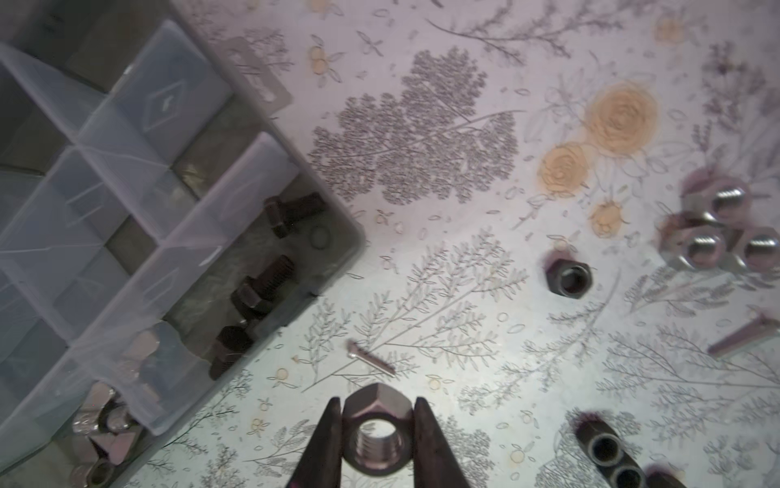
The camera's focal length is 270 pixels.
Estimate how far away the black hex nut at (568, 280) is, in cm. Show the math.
Physical span ≈ 2.0 cm
Edge pixels: (565, 296), (572, 261)
Apparent span = √((572 − 565)² + (296 − 261)²) = 36 px
Depth = focal length × physical span ÷ apparent span = 270 × 2.0 ÷ 36 = 15.0 cm
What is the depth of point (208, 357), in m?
0.19
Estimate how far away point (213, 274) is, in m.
0.19
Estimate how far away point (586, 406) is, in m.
0.18
